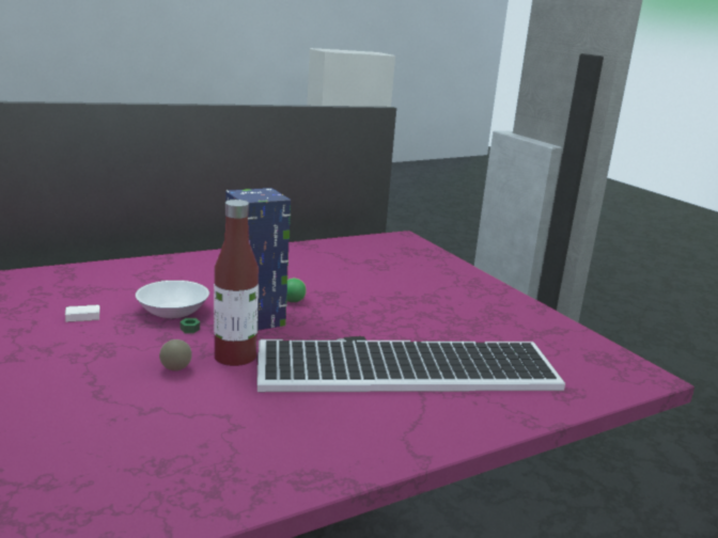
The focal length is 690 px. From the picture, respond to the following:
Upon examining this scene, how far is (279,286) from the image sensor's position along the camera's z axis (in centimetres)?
109.5

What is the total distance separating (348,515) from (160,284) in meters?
0.584

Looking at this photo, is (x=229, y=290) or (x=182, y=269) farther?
(x=182, y=269)

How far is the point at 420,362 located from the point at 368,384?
0.099 meters

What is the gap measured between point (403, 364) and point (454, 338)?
0.161 meters

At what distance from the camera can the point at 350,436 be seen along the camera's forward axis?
33.41 inches

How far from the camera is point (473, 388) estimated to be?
3.170 feet

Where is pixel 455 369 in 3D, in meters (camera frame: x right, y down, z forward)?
(0.139, 0.145, 0.989)

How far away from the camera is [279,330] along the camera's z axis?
1110 millimetres

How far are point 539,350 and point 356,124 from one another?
2.598 ft

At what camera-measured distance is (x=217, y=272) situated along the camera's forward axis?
953 millimetres

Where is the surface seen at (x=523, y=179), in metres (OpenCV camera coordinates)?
(0.616, -0.335, 2.576)

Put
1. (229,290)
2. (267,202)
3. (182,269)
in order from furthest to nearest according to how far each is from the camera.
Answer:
(182,269)
(267,202)
(229,290)

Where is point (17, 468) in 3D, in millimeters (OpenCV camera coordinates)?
(-362, 212, 757)

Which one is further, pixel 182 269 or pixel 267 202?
pixel 182 269

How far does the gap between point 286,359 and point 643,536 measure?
122.5 centimetres

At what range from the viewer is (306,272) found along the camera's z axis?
1.357 meters

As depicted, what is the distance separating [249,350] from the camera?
39.20 inches

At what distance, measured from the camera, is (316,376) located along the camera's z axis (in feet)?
3.105

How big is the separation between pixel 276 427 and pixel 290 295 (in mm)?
369

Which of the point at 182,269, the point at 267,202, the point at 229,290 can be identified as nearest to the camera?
the point at 229,290

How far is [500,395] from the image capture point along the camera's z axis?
3.160 feet
